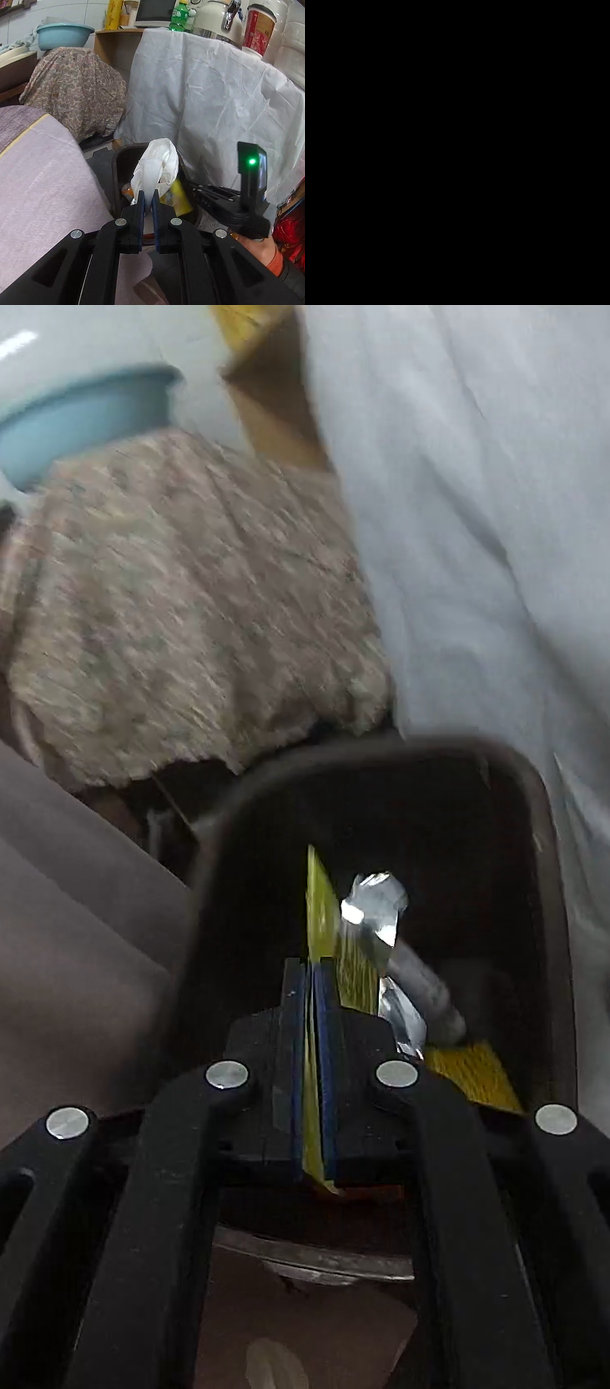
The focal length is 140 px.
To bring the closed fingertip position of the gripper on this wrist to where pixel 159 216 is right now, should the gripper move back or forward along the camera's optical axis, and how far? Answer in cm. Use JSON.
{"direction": "back", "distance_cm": 4.8}

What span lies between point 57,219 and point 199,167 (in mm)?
427

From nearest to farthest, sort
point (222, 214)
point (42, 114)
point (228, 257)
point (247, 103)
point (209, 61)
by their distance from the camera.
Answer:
1. point (228, 257)
2. point (222, 214)
3. point (42, 114)
4. point (247, 103)
5. point (209, 61)

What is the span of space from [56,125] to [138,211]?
0.24m

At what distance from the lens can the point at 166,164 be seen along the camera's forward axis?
0.12m

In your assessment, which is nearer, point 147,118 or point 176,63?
point 176,63

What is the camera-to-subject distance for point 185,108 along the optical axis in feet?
1.33

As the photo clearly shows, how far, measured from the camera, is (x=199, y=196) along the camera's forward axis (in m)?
0.17

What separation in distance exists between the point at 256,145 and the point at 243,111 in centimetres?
21.7

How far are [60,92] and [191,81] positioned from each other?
0.59m

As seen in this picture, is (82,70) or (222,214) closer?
(222,214)

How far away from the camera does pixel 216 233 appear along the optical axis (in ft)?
0.21

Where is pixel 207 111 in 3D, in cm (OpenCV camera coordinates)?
(14.7, -11.0, 35.7)

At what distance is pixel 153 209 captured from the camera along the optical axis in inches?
3.59

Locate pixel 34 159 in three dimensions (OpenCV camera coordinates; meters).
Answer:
(-0.177, 0.009, 0.163)

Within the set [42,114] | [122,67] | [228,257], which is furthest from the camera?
[122,67]

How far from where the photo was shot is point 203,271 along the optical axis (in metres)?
0.04

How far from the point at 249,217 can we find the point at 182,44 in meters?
0.49

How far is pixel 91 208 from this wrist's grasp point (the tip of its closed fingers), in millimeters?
69

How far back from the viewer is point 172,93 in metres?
0.45

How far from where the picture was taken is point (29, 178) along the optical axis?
141mm

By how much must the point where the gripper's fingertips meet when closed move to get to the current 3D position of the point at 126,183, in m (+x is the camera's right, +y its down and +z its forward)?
(-0.099, 0.086, 0.429)

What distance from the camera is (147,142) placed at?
608 millimetres

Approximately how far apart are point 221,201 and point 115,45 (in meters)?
1.26

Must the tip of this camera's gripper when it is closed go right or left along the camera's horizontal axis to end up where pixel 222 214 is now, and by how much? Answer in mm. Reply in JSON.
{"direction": "right", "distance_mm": 82}

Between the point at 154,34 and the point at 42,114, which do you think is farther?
the point at 154,34

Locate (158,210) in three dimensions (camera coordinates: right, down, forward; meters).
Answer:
(0.004, 0.037, 0.087)
